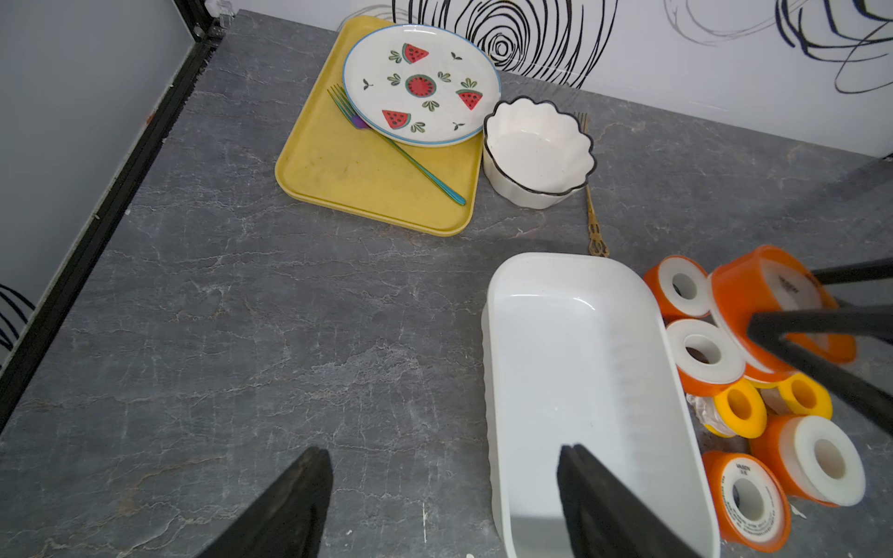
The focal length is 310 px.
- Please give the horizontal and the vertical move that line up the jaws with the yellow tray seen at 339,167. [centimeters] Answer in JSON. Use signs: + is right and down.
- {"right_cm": -12.1, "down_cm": -3.4}
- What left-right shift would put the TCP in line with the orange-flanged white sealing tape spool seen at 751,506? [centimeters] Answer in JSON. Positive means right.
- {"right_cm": 28.7}
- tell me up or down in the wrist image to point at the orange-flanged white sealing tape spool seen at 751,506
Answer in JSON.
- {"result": "down"}
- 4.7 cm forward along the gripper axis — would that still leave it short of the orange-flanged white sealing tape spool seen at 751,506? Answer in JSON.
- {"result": true}
